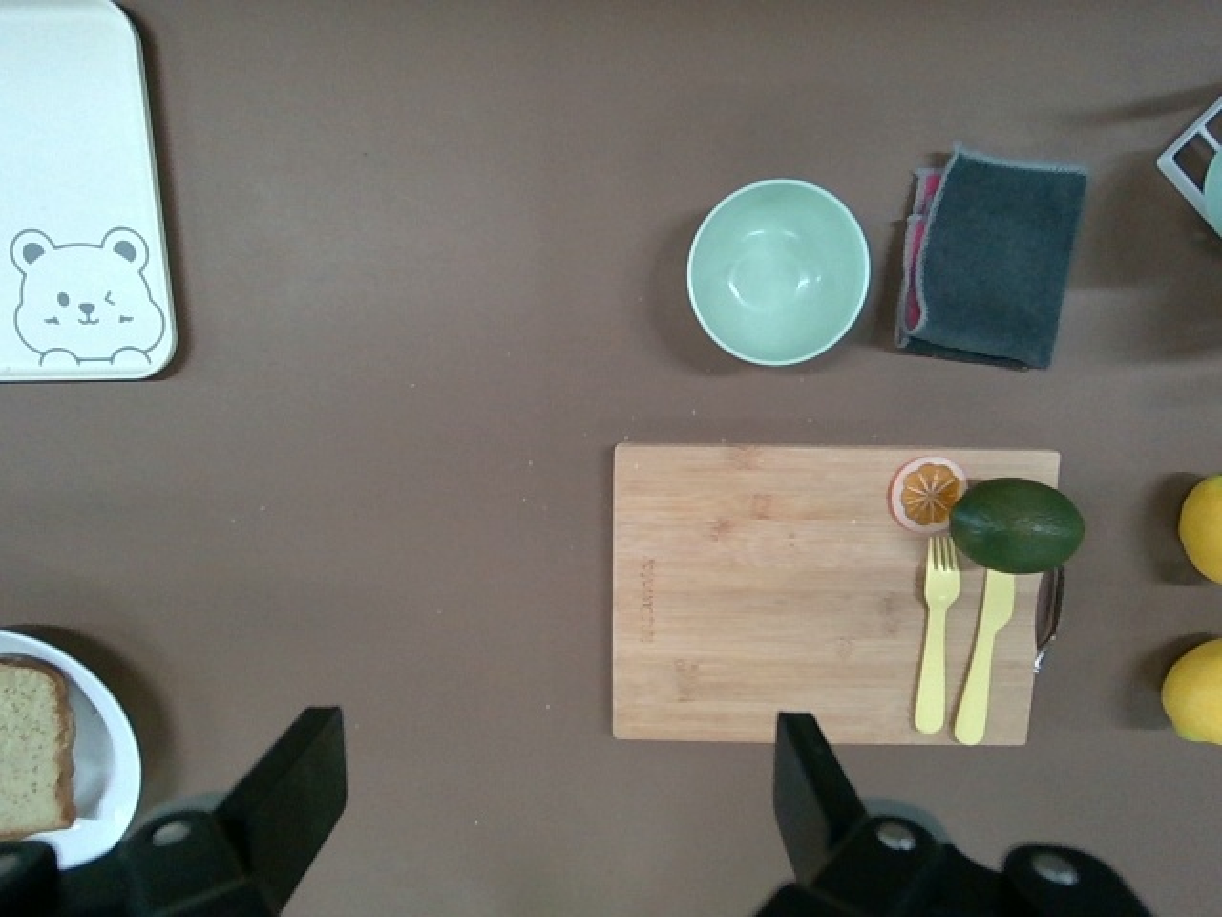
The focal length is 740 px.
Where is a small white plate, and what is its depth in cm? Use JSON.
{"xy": [104, 753], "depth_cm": 60.7}
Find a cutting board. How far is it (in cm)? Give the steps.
Position in the image: (766, 572)
Endpoints: (833, 739), (836, 447)
Apparent size = √((836 - 833)² + (739 - 447)²) = 292 px
Physical size ≈ 23.6 cm
Distance from the camera = focal length · physical size / apparent size = 740 · 23.6 / 292 = 59.8 cm
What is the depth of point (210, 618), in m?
0.602
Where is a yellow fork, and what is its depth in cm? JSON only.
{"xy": [940, 562], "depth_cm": 55.0}
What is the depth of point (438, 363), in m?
0.559
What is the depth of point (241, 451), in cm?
57.6
